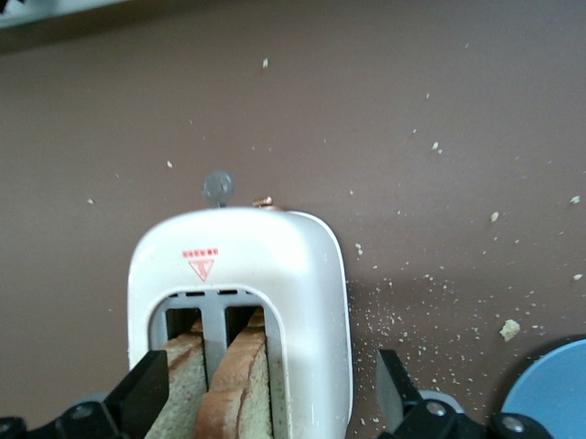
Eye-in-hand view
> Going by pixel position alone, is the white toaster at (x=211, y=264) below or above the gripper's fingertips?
Above
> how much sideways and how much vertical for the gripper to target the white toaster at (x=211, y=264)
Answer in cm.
Left 4.2 centimetres; up 3.2 centimetres
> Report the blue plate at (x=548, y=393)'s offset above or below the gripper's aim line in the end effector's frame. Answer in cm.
Down 10.0 centimetres
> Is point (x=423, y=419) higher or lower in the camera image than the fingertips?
Lower
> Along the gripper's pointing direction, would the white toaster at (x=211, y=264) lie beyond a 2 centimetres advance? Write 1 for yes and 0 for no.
1
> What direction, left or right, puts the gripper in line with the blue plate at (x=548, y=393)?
Right
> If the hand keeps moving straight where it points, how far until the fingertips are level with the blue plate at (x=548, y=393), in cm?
13.7 centimetres
